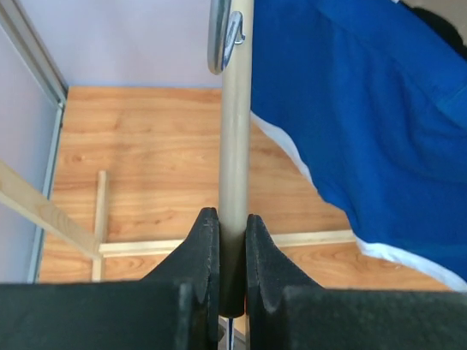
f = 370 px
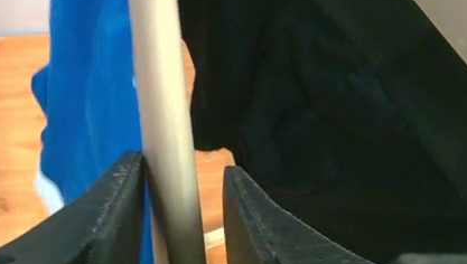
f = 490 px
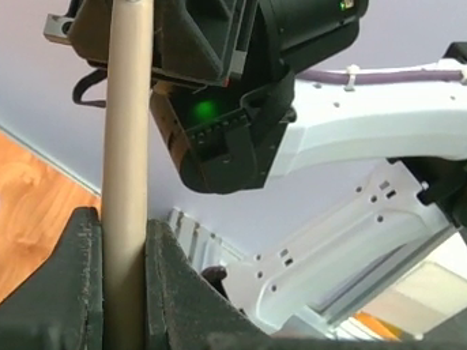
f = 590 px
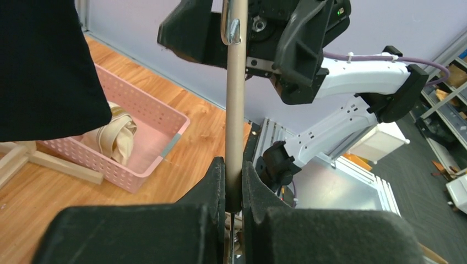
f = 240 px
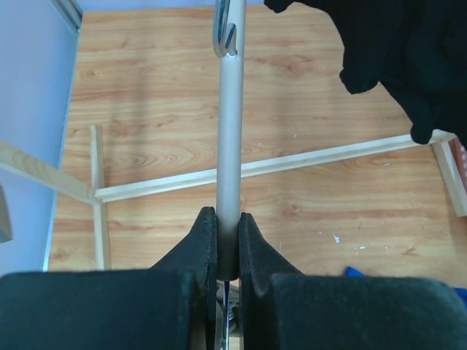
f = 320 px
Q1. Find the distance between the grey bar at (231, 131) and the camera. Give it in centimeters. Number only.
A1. 12.7

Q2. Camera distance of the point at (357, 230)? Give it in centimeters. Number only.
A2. 51.2

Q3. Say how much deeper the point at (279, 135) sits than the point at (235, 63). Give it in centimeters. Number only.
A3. 43.6

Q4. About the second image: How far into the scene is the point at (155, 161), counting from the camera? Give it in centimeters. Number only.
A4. 13.1

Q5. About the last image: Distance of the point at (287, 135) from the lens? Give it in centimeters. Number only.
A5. 56.4

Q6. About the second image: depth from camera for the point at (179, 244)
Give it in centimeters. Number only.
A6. 12.9

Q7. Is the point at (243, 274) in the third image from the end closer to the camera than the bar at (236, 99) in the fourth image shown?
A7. no

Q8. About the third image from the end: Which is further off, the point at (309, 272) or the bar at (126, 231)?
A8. point at (309, 272)

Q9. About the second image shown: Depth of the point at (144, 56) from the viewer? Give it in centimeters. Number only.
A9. 13.2

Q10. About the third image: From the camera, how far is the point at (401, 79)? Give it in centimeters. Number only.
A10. 43.0

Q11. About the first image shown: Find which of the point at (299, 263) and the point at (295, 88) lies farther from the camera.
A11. point at (299, 263)

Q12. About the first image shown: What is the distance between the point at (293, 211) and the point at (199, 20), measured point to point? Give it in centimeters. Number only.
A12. 34.6

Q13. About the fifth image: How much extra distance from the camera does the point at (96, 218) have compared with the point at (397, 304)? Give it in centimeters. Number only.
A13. 48.3

